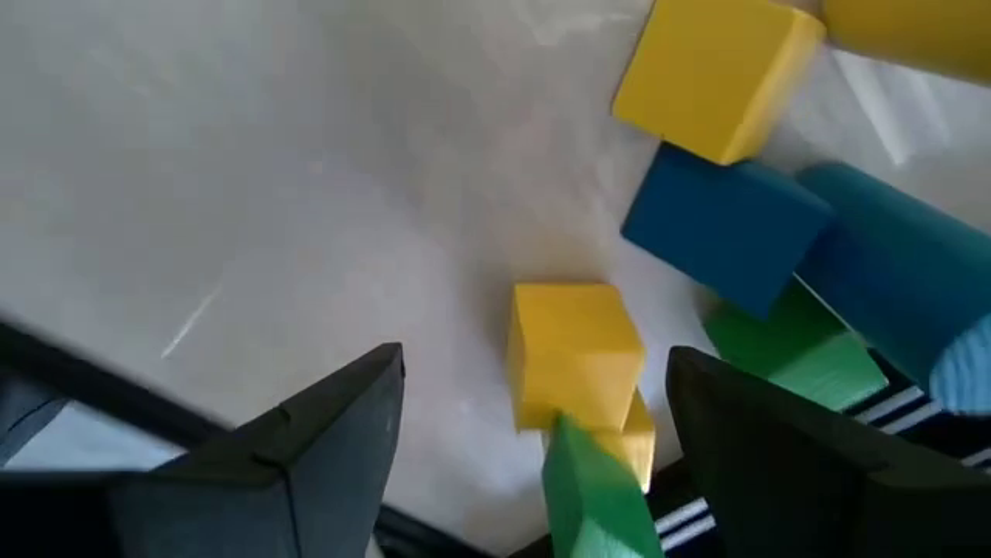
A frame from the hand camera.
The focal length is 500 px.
Q1. Looking from the bottom of the picture upward, is the larger yellow block at x=716, y=75 seen earlier than the small yellow cube at x=576, y=349?
A1. No.

Q2. When swapping the teal cylinder at x=914, y=287 and the small yellow cube at x=576, y=349, which object travels toward the right of the frame: the small yellow cube at x=576, y=349 or the teal cylinder at x=914, y=287?
A2. The small yellow cube.

Q3. If you had to point to where the blue block at x=725, y=227 isn't, would you point left or right of centre?
A3. Left.

Q4. If a tool must reach the teal cylinder at x=914, y=287 from the side not facing the blue block at x=725, y=227, is that left or right, from the camera's view?
A4. Right.

Q5. If the image were mirrored left to right before planning, on which side, right or left, would the larger yellow block at x=716, y=75 appear?
A5. Left.

